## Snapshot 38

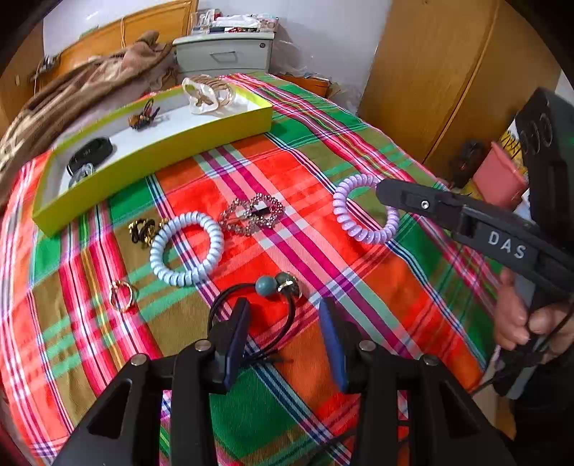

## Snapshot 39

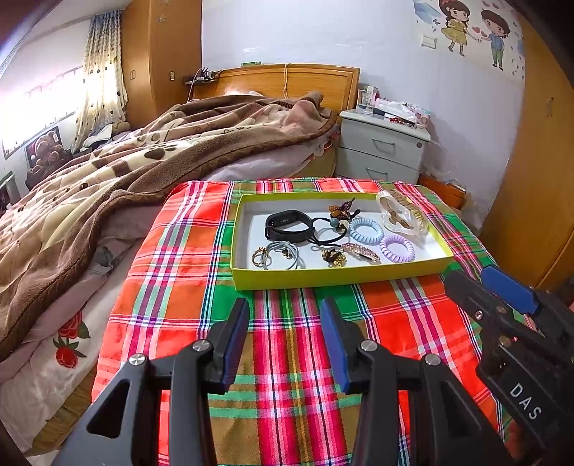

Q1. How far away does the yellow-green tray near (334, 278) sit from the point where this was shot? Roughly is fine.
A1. 22 cm.

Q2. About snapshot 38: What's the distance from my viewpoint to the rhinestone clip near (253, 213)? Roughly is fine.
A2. 16 cm.

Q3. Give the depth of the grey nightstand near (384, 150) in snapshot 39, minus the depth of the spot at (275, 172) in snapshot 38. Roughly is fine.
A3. 62 cm.

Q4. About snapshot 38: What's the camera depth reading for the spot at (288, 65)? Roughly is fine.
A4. 87 cm.

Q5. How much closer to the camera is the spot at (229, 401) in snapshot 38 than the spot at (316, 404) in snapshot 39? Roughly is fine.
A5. 5 cm.

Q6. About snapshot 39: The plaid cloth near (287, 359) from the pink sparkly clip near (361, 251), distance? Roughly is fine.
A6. 16 cm.

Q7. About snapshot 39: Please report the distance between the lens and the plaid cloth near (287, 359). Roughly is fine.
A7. 18 cm.

